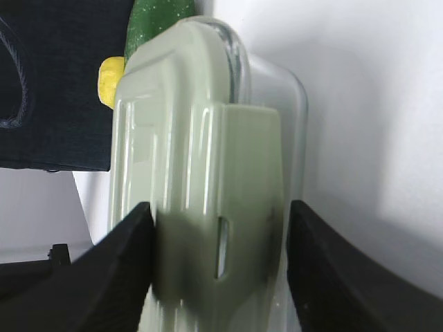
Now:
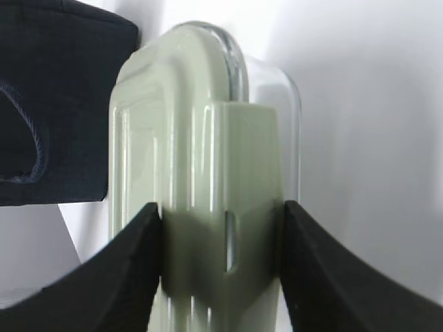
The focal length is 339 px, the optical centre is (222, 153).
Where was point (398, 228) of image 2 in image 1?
[341, 174]
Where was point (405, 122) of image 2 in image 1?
[355, 50]
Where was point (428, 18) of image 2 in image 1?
out of view
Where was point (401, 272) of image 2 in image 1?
[341, 223]
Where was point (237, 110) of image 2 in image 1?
moved
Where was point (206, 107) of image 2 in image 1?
moved
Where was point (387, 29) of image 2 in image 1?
out of view
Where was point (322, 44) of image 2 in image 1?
out of view
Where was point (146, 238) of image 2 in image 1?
on the gripper
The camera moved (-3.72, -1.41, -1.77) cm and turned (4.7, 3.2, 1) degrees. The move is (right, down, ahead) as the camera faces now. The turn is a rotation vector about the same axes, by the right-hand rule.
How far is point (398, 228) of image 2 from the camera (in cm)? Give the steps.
Same point in image 1: (341, 174)
Lens distortion: small
With the camera's turn undone = (341, 174) rotated by (-4.7, -3.2, -1) degrees = (322, 200)
Parallax in x = 322 - 398 = -76 px
Pixels from centre = 322 - 222 = 100 px
Depth = (focal length * move right - pixels from centre * move ahead) / parallax = (339 * (-3.72) - 100 * (-1.77)) / (-76) = (-1261.08 - (-177)) / (-76) = -1084.08 / (-76) = 14.3 cm
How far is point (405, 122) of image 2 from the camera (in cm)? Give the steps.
Same point in image 1: (355, 50)
Lens distortion: small
With the camera's turn undone = (355, 50) rotated by (-4.7, -3.2, -1) degrees = (330, 79)
Parallax in x = 330 - 405 = -75 px
Pixels from centre = 330 - 222 = 108 px
Depth = (focal length * move right - pixels from centre * move ahead) / parallax = (339 * (-3.72) - 108 * (-1.77)) / (-75) = (-1261.08 - (-191.16)) / (-75) = -1069.92 / (-75) = 14.3 cm
